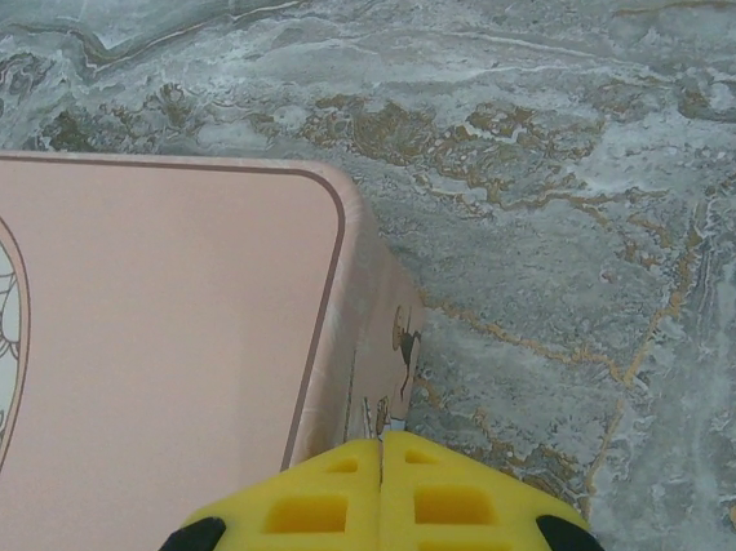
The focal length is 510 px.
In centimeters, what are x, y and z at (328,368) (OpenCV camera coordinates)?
(-0.7, 1.7, 9.4)

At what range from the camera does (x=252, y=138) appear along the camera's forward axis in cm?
22.7

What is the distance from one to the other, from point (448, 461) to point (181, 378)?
5.6 centimetres

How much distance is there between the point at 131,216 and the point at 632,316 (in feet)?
0.48

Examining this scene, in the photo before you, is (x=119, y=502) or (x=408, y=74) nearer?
(x=119, y=502)

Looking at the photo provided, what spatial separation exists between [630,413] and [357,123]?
5.86 inches

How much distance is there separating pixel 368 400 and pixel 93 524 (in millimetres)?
61

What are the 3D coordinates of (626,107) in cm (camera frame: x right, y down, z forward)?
(9.4, -6.1, 18.0)

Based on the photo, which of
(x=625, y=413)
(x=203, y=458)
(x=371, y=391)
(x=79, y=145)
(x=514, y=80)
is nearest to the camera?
(x=203, y=458)

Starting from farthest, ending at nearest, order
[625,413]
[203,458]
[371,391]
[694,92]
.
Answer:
[694,92], [625,413], [371,391], [203,458]

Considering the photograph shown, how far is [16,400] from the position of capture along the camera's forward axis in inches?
4.49

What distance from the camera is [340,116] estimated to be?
0.709 feet

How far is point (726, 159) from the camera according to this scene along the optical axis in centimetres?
16.5

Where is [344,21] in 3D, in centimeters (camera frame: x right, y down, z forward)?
(-1.1, -11.9, 23.3)

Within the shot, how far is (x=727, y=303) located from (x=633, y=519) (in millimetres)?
71

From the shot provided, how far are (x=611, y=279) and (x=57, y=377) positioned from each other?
15.9 centimetres

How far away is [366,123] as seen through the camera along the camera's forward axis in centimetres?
21.1

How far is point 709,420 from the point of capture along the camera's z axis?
144 mm

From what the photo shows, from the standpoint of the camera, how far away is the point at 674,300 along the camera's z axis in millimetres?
156

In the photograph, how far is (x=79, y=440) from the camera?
0.11 meters

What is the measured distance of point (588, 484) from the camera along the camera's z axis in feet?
0.48

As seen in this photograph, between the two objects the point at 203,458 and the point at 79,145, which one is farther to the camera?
the point at 79,145

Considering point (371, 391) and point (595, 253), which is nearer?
point (371, 391)
